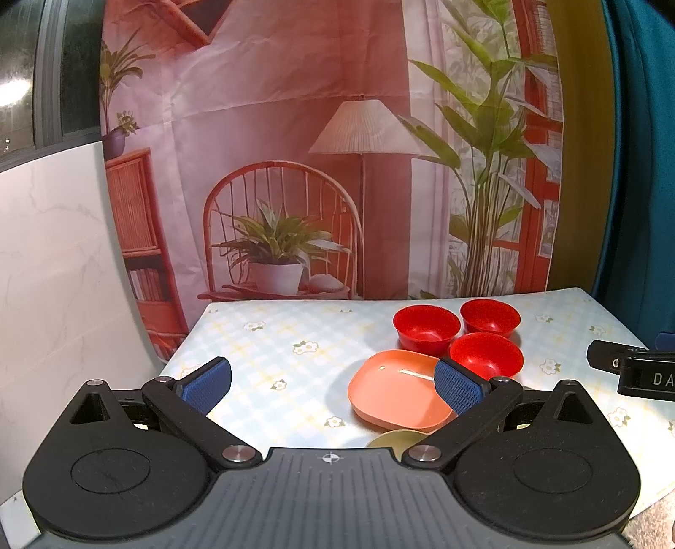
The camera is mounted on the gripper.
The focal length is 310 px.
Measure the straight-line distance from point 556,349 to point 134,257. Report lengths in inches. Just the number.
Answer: 44.3
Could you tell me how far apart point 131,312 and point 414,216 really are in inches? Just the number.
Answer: 41.3
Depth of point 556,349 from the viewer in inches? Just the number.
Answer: 18.9
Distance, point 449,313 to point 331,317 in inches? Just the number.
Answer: 9.8
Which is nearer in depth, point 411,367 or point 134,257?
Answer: point 411,367
